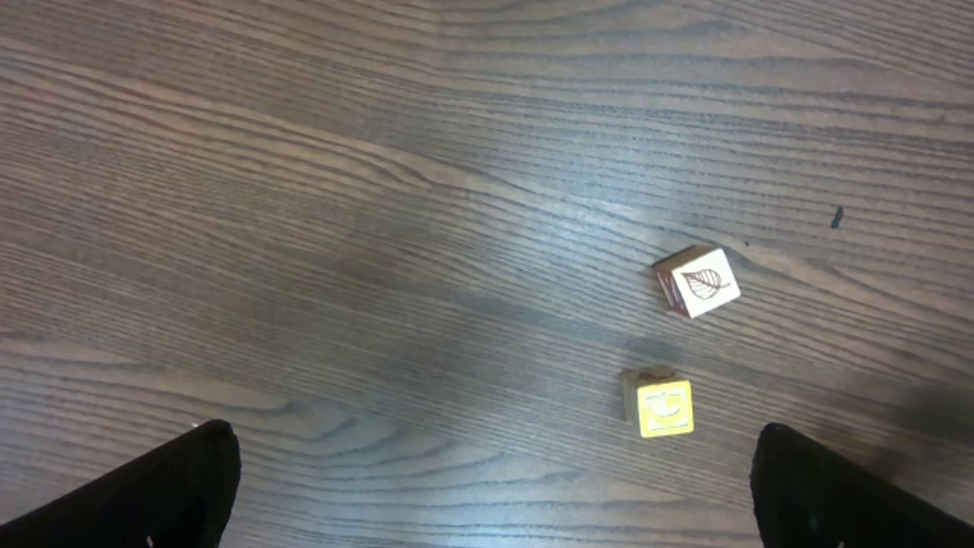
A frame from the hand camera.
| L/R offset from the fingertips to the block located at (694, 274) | 11.2 cm right |
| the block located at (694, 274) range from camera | 26.8 cm |
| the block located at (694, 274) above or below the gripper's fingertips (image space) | above |
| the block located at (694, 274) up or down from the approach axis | down |
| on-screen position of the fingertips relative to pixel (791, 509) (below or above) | above |
